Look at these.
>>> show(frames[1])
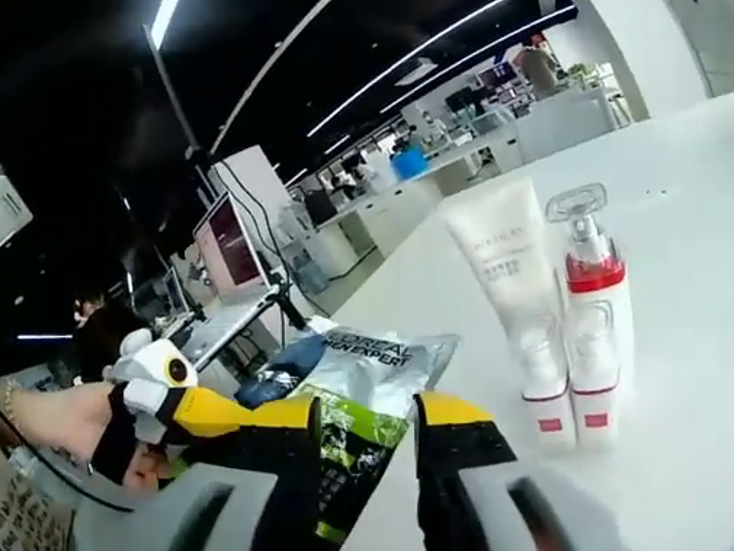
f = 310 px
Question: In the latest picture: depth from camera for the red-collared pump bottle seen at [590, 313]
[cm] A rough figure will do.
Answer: The camera is separated from the red-collared pump bottle seen at [590, 313] by 12 centimetres.

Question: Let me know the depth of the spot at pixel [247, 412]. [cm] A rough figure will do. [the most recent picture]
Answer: The image puts the spot at pixel [247, 412] at a depth of 15 centimetres.

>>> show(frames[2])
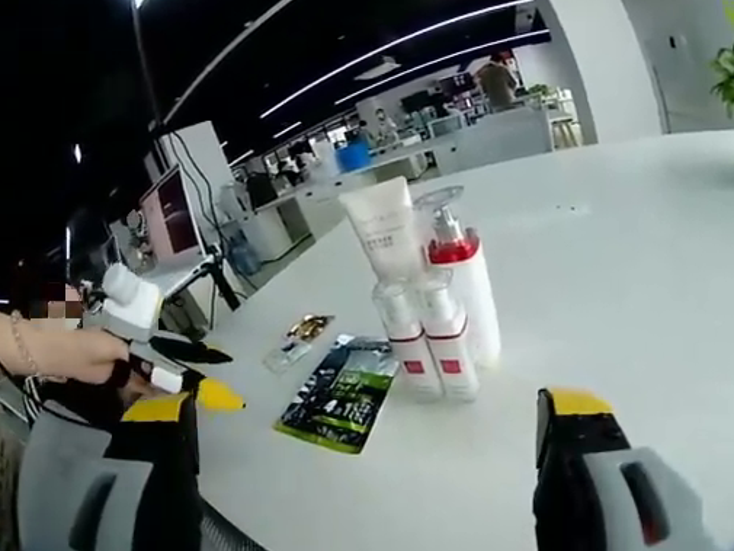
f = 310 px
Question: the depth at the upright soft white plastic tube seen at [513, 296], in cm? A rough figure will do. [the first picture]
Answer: The camera sees the upright soft white plastic tube seen at [513, 296] at a depth of 17 centimetres.

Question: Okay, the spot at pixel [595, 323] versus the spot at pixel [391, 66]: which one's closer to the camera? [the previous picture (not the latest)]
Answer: Comparing how far the spot at pixel [595, 323] and the spot at pixel [391, 66] are from the camera, the nearer is the spot at pixel [595, 323].

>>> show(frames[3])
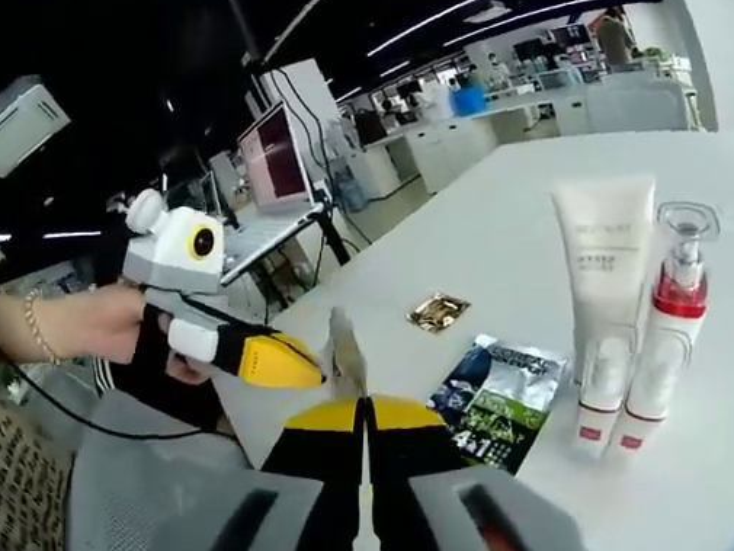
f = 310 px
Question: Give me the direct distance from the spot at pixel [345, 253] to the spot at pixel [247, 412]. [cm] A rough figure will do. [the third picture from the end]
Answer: The 3D distance between the spot at pixel [345, 253] and the spot at pixel [247, 412] comes to 372 centimetres.

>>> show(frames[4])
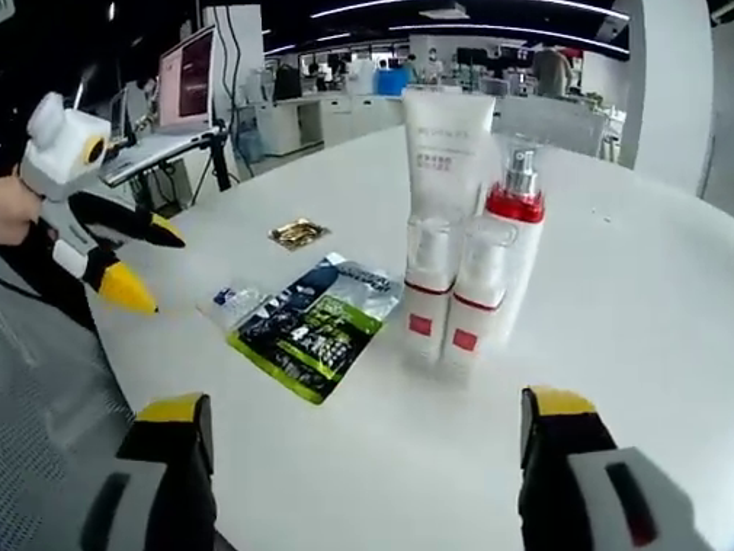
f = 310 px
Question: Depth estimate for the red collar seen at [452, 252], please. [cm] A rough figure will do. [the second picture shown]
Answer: Relative to the camera, the red collar seen at [452, 252] sits at a depth of 22 centimetres.

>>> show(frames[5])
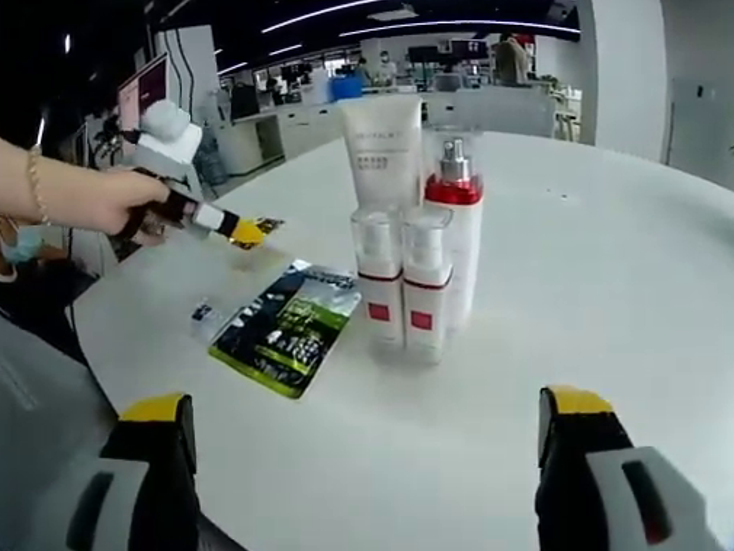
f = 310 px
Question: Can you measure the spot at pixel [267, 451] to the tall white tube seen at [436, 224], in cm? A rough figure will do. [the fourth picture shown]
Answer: The straight-line distance between the spot at pixel [267, 451] and the tall white tube seen at [436, 224] is 18 centimetres.

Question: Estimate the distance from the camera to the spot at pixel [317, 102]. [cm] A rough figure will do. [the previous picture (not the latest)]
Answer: In camera coordinates, the spot at pixel [317, 102] has a depth of 323 centimetres.

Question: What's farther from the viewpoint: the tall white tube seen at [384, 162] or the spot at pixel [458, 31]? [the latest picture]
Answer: When the tall white tube seen at [384, 162] and the spot at pixel [458, 31] are compared by camera distance, the farther is the spot at pixel [458, 31].

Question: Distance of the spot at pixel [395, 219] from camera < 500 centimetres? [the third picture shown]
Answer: yes

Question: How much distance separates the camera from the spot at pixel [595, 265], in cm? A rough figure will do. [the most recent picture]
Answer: The z-distance from the camera to the spot at pixel [595, 265] is 29 centimetres.

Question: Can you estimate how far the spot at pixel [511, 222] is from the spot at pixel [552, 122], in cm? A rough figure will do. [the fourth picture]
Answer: Taking depth into account, the spot at pixel [552, 122] and the spot at pixel [511, 222] are 115 centimetres apart.

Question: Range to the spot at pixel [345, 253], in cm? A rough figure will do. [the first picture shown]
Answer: Measured from the camera, the spot at pixel [345, 253] is 384 centimetres away.

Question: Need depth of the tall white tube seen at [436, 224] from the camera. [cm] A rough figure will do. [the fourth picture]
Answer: The camera's distance to the tall white tube seen at [436, 224] comes out to 16 centimetres.

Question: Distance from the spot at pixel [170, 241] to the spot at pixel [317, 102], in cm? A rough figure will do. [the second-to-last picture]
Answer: The real-world distance between the spot at pixel [317, 102] and the spot at pixel [170, 241] is approximately 363 centimetres.

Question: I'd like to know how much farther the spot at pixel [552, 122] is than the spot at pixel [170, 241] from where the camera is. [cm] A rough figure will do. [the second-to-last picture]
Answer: From the viewpoint, the spot at pixel [552, 122] is farther than the spot at pixel [170, 241] by approximately 68 centimetres.

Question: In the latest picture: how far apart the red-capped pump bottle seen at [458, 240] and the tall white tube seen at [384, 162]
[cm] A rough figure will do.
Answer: The red-capped pump bottle seen at [458, 240] and the tall white tube seen at [384, 162] sit about 7 centimetres from each other.

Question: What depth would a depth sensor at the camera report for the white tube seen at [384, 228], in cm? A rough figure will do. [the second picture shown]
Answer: The white tube seen at [384, 228] is at a depth of 24 centimetres.

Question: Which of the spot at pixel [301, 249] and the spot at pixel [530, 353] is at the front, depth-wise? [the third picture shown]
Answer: For the spot at pixel [301, 249] versus the spot at pixel [530, 353], closer to the camera is the spot at pixel [530, 353].

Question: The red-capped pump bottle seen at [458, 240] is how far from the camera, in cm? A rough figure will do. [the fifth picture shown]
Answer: Measured from the camera, the red-capped pump bottle seen at [458, 240] is 20 centimetres away.

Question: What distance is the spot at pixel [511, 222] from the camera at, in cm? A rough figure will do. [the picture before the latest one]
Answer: The spot at pixel [511, 222] is at a depth of 16 centimetres.

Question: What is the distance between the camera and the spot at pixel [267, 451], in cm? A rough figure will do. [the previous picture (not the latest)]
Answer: The estimated depth of the spot at pixel [267, 451] from the camera is 17 centimetres.

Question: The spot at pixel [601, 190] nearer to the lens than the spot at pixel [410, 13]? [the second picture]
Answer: yes

